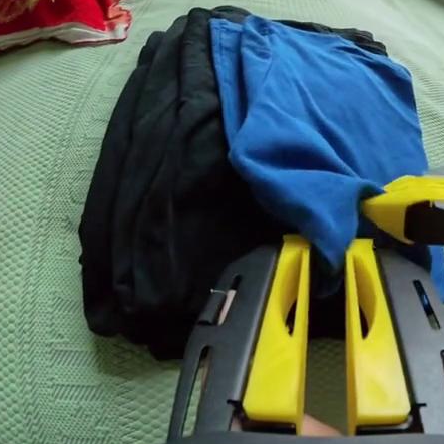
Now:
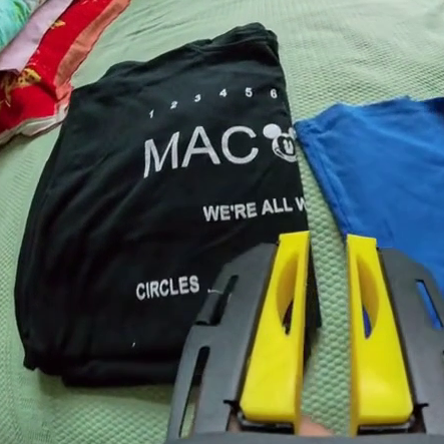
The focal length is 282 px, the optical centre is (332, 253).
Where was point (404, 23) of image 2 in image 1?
[443, 70]
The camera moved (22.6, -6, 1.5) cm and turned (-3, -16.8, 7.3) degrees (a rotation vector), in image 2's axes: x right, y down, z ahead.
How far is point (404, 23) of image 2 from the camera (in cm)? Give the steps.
Same point in image 1: (443, 70)
Lens distortion: too large to triangulate
Depth by eye ≈ 45.4 cm
